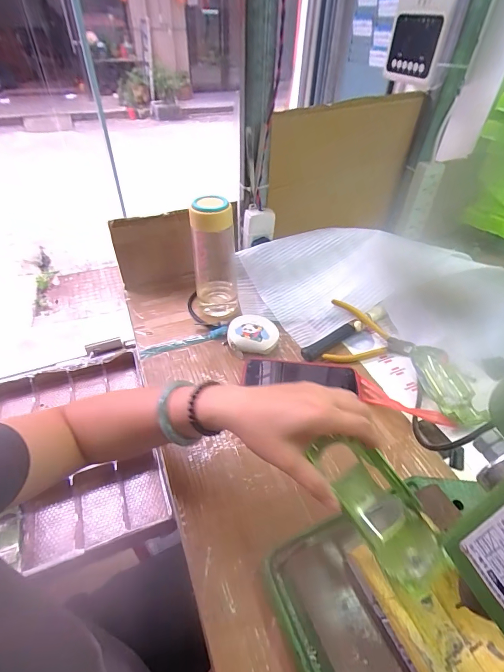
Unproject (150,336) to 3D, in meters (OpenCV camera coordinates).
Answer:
(-0.171, 0.001, 0.598)

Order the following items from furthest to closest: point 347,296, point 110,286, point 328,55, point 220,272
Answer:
point 110,286 → point 328,55 → point 220,272 → point 347,296

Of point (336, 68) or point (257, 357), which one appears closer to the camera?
point (257, 357)

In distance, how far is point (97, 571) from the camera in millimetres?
599

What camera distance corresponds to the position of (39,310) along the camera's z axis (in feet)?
6.725

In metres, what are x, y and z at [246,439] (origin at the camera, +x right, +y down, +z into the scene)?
(-0.004, 0.086, 0.295)

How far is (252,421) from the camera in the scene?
29.2 cm

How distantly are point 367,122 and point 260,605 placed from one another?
764 mm

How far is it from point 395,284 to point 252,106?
36.0cm

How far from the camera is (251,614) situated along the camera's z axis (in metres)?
0.324

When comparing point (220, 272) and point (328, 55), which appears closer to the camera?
point (220, 272)

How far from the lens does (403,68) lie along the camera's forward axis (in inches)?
32.08

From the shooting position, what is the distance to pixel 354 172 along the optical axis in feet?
2.392

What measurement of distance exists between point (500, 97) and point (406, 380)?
62.6 centimetres

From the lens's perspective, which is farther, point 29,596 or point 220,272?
point 220,272

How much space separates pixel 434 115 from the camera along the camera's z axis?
2.174ft

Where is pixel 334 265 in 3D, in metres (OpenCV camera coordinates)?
(0.150, -0.127, 0.639)

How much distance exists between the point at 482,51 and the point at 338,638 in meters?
1.063

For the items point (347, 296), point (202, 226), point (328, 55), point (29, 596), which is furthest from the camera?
point (328, 55)

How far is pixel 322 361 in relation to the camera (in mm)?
549

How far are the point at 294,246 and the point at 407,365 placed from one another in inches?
11.09

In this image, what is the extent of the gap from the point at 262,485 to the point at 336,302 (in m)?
0.323

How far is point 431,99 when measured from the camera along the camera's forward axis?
0.643 metres
